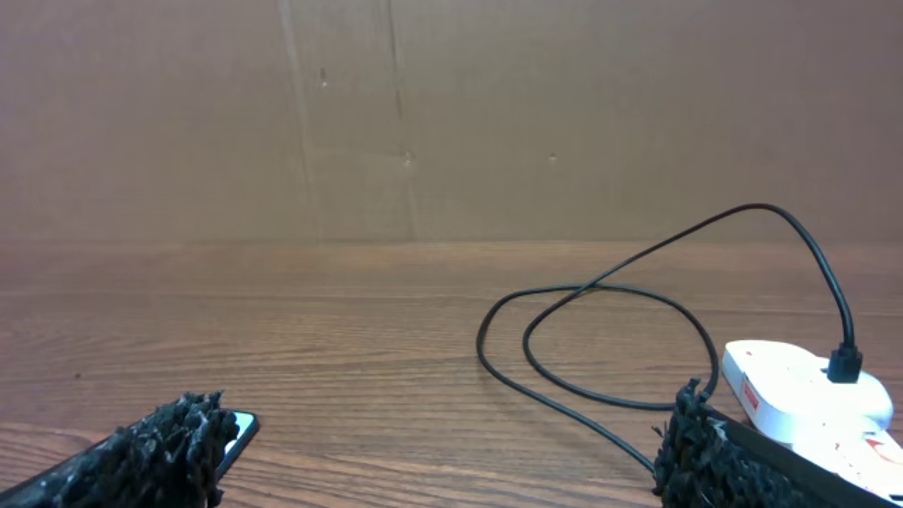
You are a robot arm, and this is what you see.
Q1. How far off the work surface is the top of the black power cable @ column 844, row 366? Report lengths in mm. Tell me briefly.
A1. Its top is 80 mm up.

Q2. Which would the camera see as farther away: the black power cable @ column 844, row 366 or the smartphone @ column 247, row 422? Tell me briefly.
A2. The smartphone lies farther out.

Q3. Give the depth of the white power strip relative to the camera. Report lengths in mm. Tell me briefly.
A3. Approximately 278 mm.

